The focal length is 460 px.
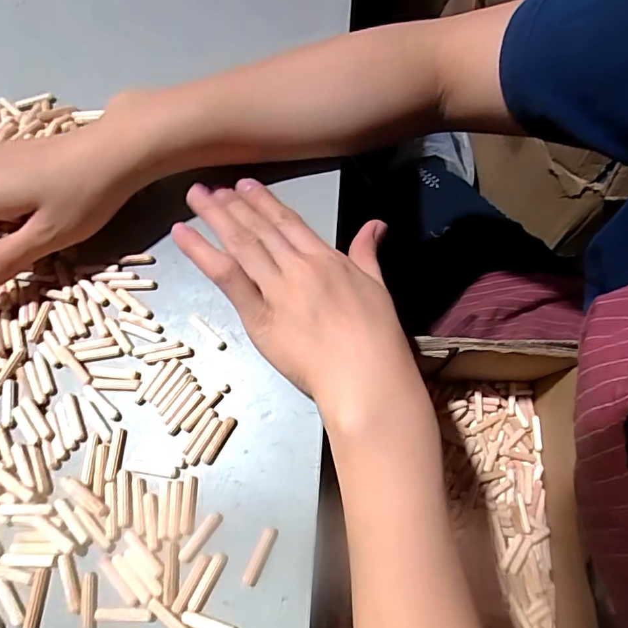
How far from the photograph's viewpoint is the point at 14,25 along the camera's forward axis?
0.49 m

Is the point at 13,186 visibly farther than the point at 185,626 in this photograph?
Yes

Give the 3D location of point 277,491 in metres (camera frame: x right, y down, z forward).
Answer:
(-0.021, 0.099, 0.257)

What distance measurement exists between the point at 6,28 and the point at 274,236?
0.45 meters

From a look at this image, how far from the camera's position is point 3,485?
0.26 meters

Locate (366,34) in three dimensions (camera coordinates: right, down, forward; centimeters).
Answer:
(3.6, -19.3, 31.7)

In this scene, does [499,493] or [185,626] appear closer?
[185,626]

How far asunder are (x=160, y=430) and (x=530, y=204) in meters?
0.54

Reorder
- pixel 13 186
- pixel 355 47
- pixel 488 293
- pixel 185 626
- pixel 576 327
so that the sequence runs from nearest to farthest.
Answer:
pixel 185 626 → pixel 13 186 → pixel 355 47 → pixel 576 327 → pixel 488 293

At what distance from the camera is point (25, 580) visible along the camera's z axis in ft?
0.80

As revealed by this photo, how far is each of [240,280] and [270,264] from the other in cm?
2.6

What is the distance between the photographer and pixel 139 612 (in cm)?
23.6

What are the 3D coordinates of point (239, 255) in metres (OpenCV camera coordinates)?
(-0.044, -0.034, 0.270)

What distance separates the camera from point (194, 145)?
292mm

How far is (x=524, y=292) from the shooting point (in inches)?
18.97

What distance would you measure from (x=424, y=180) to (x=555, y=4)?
0.35 m

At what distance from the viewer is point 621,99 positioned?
0.799 ft

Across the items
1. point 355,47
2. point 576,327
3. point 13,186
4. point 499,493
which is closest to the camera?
point 13,186

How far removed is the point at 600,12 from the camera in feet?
0.81

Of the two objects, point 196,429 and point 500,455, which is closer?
point 196,429

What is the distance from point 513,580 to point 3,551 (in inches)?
13.46

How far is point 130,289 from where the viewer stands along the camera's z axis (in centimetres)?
30.6

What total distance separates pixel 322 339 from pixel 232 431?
82 millimetres
